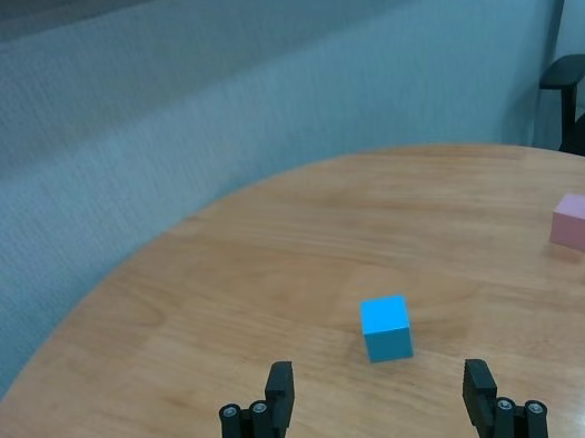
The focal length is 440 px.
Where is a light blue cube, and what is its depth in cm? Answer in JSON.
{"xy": [384, 316], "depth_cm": 28.6}
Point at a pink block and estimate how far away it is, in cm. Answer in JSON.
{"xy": [579, 212], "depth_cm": 33.3}
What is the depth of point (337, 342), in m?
0.315
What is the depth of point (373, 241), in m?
0.402
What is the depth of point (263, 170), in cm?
56.9
